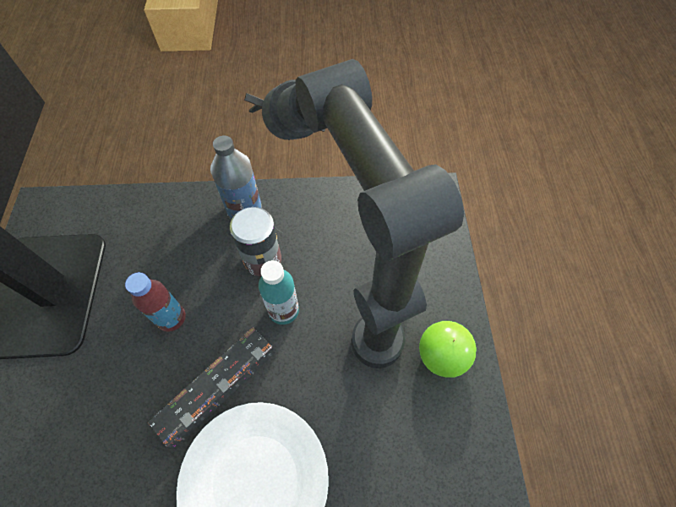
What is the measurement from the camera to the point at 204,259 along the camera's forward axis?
765 millimetres

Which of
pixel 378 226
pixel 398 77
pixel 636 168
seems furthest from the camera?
pixel 398 77

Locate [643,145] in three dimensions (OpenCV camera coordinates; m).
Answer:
(1.233, -0.435, 1.745)

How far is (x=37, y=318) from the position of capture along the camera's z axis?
70.1cm

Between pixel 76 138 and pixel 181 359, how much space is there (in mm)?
1486

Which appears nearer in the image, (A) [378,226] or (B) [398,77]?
(A) [378,226]

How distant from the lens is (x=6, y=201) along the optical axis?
64.7 cm

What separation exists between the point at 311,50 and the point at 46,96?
1172 mm

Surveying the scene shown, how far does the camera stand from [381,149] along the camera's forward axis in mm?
393

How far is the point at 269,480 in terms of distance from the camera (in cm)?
59.8

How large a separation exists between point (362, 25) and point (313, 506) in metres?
2.108

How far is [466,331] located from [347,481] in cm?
26.9

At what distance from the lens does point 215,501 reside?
585mm

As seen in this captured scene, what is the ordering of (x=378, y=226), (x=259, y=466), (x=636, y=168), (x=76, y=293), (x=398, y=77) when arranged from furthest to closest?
(x=398, y=77) > (x=636, y=168) > (x=76, y=293) > (x=259, y=466) > (x=378, y=226)

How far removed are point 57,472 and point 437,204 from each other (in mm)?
639

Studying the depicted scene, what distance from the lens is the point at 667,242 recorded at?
1.531 metres

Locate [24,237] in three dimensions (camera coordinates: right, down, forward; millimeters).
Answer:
(-568, -30, 785)

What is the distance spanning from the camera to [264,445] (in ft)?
2.029

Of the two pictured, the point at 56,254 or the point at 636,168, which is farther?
the point at 636,168

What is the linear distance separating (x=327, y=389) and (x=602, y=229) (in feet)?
4.438

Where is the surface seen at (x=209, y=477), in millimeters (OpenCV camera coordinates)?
(-177, 310, 597)

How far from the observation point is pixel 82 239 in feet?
2.531

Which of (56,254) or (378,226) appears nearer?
(378,226)
